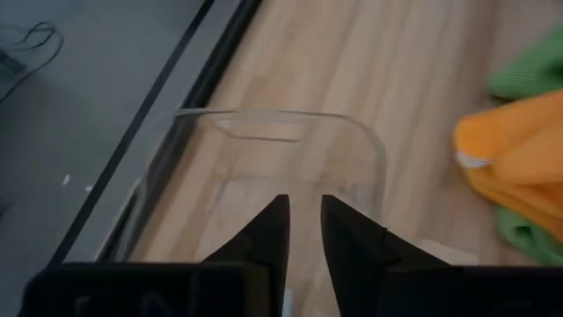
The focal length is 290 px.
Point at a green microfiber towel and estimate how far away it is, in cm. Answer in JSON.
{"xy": [522, 232], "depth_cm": 20.7}
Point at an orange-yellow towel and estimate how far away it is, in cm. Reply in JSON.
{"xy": [508, 136], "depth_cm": 21.7}
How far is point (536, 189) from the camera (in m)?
0.194
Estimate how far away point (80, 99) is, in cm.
168.1
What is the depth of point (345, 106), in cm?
29.2
